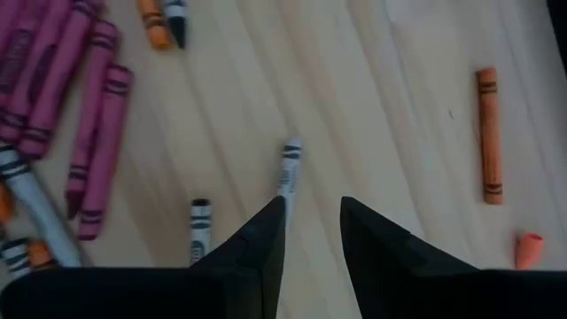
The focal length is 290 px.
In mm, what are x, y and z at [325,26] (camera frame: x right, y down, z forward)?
(21, -71, 152)

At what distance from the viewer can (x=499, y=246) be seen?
0.177m

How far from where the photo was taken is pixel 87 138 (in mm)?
128

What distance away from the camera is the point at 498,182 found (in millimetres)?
171

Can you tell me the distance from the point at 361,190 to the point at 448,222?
5.9 centimetres

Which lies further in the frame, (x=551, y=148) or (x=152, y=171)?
(x=551, y=148)

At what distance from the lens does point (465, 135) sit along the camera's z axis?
0.170m

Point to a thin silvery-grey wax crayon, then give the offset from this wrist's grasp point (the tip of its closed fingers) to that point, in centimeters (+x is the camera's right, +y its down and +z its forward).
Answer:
(288, 170), offset (-0.9, -1.3, 4.2)

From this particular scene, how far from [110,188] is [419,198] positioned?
0.164 m

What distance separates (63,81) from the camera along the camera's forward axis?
12.6 cm

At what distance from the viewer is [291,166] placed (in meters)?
0.151

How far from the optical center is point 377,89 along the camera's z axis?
15.9 cm

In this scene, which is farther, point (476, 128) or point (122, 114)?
point (476, 128)

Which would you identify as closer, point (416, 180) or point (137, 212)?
point (137, 212)

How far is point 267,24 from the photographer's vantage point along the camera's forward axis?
14.6 centimetres

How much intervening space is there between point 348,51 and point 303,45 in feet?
0.082

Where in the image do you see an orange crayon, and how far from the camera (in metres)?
(487, 134), 0.171 metres

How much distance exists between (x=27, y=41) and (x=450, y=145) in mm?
217

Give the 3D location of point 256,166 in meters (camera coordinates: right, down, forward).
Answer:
(-0.015, 0.003, 0.148)

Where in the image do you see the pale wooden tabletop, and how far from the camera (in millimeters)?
(381,105), 159 millimeters
